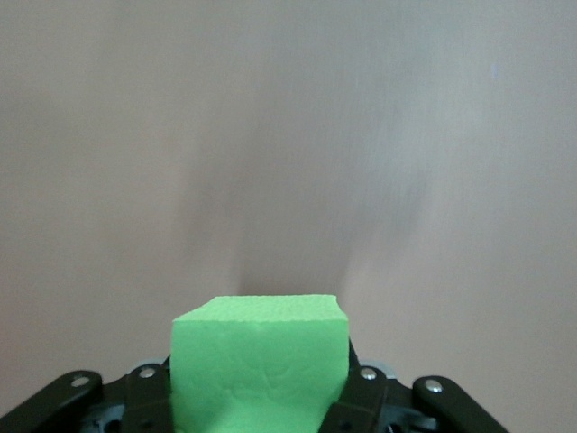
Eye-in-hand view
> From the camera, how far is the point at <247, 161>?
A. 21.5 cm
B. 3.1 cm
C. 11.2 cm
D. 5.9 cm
A
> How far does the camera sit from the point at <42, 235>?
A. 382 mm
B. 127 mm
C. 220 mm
C
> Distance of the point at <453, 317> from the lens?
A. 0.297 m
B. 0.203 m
B
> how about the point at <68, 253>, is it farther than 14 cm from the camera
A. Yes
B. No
A
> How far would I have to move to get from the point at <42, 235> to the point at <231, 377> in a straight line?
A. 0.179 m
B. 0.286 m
A
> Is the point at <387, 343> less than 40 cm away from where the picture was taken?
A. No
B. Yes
B
